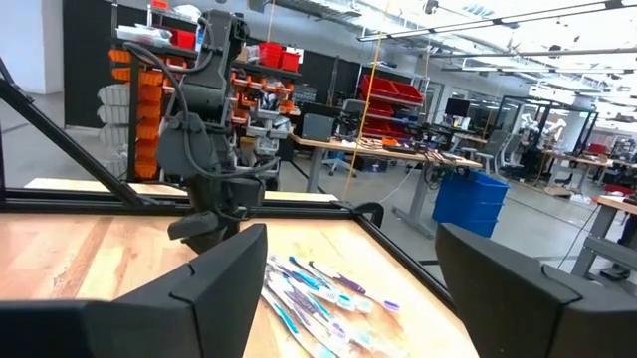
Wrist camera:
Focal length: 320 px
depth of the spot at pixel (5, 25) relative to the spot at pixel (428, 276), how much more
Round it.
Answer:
about 3.5 m
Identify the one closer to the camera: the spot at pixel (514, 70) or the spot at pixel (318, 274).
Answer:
the spot at pixel (318, 274)
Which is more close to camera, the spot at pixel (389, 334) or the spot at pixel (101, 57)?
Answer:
the spot at pixel (389, 334)
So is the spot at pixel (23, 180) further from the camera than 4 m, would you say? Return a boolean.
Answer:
false
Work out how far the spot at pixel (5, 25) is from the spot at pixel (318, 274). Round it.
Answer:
about 5.8 m
